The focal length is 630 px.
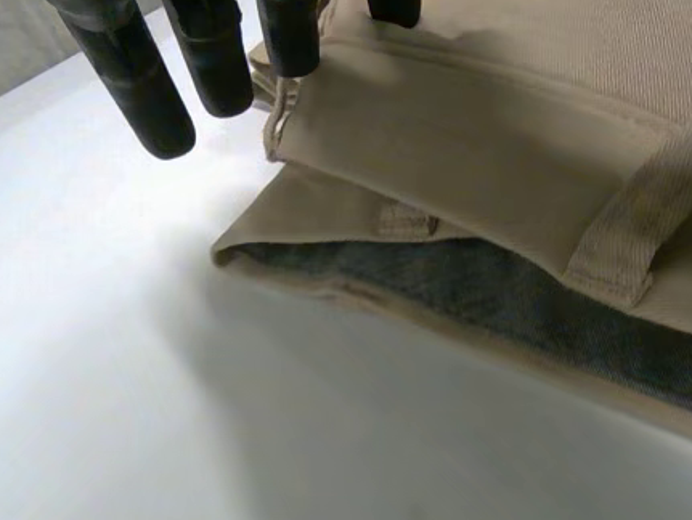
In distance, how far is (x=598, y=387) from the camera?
270 millimetres

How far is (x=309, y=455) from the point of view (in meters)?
0.282

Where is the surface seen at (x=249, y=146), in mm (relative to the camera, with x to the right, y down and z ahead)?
(-65, -77, 445)

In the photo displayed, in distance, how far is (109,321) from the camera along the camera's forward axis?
1.191 ft

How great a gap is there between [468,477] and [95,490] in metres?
0.169

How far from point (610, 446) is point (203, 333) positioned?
21.2 cm

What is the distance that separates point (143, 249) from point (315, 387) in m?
0.157

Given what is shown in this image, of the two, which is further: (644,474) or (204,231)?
(204,231)

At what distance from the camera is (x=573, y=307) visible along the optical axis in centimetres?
29.2

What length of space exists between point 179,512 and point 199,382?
66 millimetres

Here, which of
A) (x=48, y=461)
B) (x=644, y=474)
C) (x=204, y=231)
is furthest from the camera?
(x=204, y=231)

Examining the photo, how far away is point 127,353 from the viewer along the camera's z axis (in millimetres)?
344

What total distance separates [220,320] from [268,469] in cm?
9.6

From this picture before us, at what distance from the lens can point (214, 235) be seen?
0.392 metres

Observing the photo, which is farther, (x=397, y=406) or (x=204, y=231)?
(x=204, y=231)

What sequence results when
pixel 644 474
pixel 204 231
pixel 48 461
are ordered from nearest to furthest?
pixel 644 474, pixel 48 461, pixel 204 231

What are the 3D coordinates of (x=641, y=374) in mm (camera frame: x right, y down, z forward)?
(131, 51, 266)

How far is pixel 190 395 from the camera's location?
317 millimetres

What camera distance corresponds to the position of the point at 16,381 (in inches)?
13.64

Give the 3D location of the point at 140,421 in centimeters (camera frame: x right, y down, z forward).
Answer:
(-9.9, 7.9, 31.3)

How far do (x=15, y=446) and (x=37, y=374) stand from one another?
0.138 ft

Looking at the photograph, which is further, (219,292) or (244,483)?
(219,292)

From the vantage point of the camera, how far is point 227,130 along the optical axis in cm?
46.5
